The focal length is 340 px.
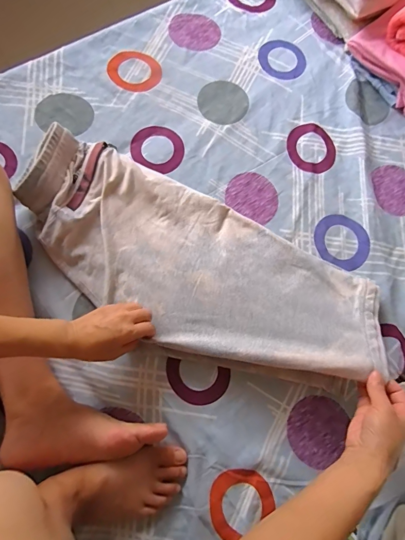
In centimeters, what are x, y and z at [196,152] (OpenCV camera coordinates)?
(-1.0, -20.3, 58.3)

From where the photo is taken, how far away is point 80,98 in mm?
602

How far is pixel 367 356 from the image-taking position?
0.432m

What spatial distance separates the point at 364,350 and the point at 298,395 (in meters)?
0.116

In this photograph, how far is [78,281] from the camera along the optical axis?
50.4cm

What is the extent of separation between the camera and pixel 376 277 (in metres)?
0.535

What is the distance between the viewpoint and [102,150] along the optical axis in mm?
537

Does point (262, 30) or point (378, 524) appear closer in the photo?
point (378, 524)

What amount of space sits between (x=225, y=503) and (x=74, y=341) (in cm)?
29.6

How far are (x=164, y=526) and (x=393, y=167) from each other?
65.9 centimetres

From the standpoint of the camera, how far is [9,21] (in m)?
1.226

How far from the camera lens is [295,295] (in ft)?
1.591

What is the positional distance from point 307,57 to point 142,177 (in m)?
0.414

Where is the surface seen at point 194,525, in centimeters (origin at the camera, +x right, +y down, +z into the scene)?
(-1.0, 33.3, 44.1)

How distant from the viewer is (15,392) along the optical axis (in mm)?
427

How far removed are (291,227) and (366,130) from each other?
0.778 ft

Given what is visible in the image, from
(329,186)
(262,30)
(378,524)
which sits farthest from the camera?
(262,30)

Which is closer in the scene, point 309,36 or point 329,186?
point 329,186

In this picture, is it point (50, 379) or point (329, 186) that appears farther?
point (329, 186)

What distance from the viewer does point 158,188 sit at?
0.528 meters

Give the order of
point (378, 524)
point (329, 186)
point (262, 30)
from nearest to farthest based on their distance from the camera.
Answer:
1. point (378, 524)
2. point (329, 186)
3. point (262, 30)

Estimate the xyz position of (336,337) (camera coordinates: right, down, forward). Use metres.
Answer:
(0.179, 0.091, 0.454)

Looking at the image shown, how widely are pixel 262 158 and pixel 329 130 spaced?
136 millimetres
